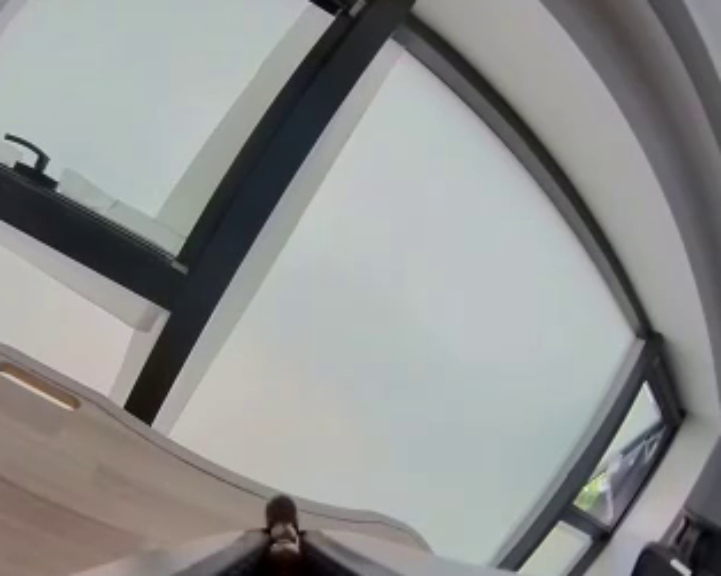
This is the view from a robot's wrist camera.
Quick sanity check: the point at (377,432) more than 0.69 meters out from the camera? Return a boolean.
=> True
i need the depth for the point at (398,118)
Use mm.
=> Approximately 923 millimeters.
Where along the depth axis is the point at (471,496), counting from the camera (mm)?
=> That's 1171 millimeters.
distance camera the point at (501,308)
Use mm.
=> Estimated at 1113 millimeters.
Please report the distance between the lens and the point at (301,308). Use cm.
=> Estimated at 84.9 centimeters.
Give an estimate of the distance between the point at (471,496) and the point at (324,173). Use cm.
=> About 121.7 centimeters, straight-line.
